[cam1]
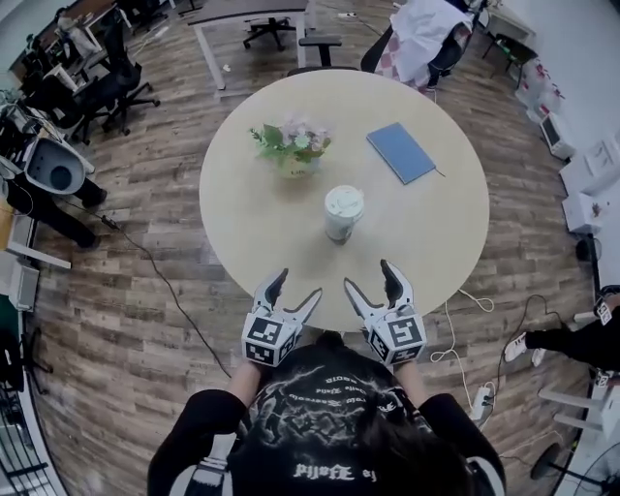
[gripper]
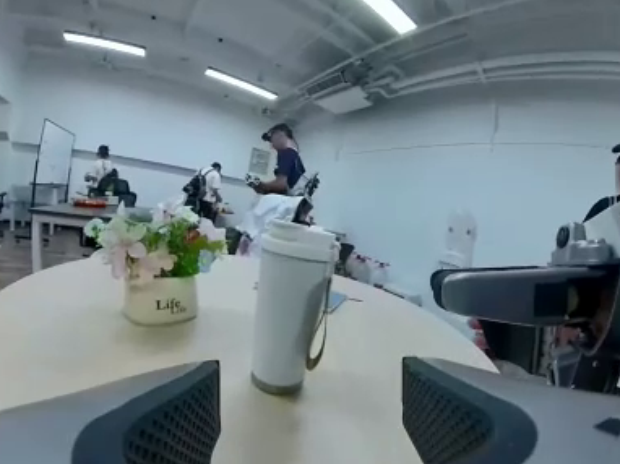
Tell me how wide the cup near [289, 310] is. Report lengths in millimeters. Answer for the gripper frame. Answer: Just about 72 millimeters.
